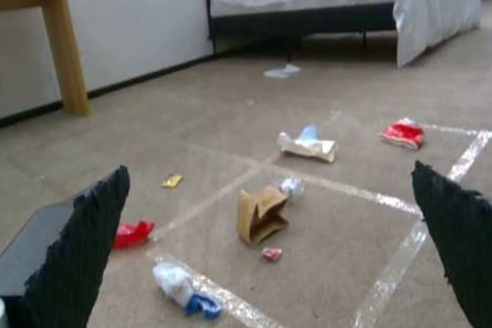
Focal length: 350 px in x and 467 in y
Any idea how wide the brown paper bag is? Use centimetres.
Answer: 12.5 cm
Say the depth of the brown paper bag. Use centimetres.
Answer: 96.2 cm
